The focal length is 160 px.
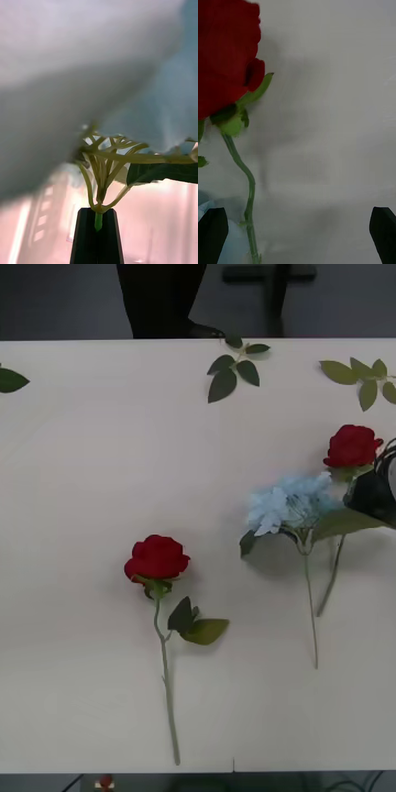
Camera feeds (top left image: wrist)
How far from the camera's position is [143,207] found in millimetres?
307

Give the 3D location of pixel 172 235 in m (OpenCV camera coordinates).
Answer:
(0.132, 0.183, 0.284)

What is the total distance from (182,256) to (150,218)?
0.072 meters

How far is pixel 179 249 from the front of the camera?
276 millimetres

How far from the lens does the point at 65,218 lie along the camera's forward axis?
336mm

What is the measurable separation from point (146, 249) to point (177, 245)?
5.5cm

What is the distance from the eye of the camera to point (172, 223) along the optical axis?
0.288 meters

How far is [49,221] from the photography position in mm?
323

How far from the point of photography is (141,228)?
0.300 metres

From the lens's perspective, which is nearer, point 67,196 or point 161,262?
point 161,262

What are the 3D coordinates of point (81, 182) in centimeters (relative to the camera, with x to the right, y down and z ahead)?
(-3.5, 10.8, 34.3)

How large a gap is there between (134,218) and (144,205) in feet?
0.103

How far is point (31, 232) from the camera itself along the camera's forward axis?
276mm

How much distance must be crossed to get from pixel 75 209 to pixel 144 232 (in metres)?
0.140

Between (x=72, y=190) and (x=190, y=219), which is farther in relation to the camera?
(x=72, y=190)

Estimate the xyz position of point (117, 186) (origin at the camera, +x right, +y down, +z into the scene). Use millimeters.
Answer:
(40, 110, 326)

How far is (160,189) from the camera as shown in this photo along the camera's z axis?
30.6cm

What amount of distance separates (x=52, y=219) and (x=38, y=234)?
38mm

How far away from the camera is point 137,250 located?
29.2 cm

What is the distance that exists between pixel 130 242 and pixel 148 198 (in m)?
0.089

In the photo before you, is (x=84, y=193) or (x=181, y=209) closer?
(x=181, y=209)
